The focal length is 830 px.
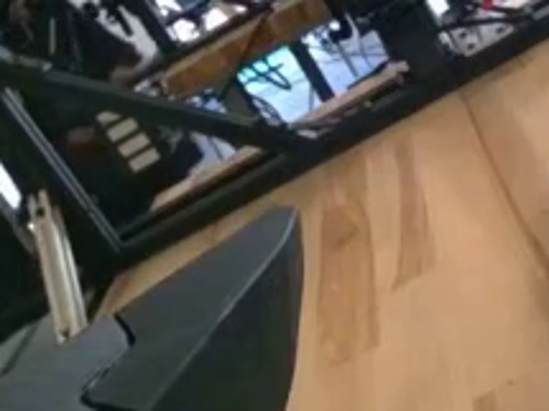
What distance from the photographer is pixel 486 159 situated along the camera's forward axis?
575mm

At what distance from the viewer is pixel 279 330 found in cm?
9.3

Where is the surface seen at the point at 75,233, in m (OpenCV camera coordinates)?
(-0.176, 0.023, 0.803)

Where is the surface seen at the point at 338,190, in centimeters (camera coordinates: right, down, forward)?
(5.4, -1.3, 68.7)

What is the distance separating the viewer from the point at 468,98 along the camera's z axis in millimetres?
691

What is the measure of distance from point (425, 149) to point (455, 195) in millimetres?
105

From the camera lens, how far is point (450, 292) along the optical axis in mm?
462

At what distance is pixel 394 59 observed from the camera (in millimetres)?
758

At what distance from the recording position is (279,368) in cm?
9.4

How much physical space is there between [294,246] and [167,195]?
0.791 m

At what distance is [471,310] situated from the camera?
43.6 cm

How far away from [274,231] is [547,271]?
0.355 meters

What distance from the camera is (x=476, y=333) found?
41.7 cm

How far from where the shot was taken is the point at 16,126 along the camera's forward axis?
2.514 feet

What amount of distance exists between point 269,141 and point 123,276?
0.182 m

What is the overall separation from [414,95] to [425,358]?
1.188ft

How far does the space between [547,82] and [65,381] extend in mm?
606

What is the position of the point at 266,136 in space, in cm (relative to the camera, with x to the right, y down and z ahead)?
(-0.5, -6.4, 77.5)
